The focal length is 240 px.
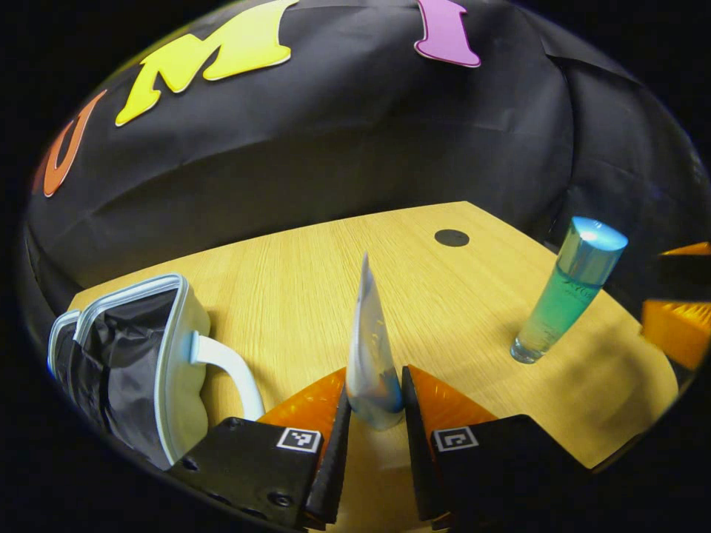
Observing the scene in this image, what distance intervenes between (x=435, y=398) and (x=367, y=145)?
1.228ft

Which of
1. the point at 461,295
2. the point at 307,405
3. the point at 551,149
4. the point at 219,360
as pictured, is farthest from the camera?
the point at 551,149

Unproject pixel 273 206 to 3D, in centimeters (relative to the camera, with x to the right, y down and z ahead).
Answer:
(-13.5, -10.9, 35.5)

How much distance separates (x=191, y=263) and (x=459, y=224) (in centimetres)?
46.4

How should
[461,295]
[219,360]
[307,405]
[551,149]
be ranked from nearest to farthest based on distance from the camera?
[307,405] < [219,360] < [461,295] < [551,149]

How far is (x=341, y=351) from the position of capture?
19.1cm

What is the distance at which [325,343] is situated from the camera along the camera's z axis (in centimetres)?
19.9

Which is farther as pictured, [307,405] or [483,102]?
[483,102]

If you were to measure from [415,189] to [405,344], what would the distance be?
327 millimetres

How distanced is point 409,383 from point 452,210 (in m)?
0.38

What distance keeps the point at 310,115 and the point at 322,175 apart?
11.2 cm

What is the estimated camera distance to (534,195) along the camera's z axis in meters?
0.36

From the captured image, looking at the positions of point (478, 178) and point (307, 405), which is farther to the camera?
point (478, 178)

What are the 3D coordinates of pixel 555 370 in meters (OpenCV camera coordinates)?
(0.175, 0.108, 0.132)

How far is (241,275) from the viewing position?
299mm

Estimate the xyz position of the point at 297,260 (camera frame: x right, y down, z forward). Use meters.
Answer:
(-0.079, -0.009, 0.312)

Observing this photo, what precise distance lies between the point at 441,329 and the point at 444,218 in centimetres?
25.4

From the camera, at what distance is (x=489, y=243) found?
1.000 ft

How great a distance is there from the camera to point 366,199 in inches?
15.65

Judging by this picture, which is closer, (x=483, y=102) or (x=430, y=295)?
(x=430, y=295)

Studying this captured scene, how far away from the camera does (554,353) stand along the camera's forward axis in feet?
0.48

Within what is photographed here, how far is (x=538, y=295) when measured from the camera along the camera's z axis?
0.686 feet

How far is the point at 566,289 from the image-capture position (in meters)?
0.10
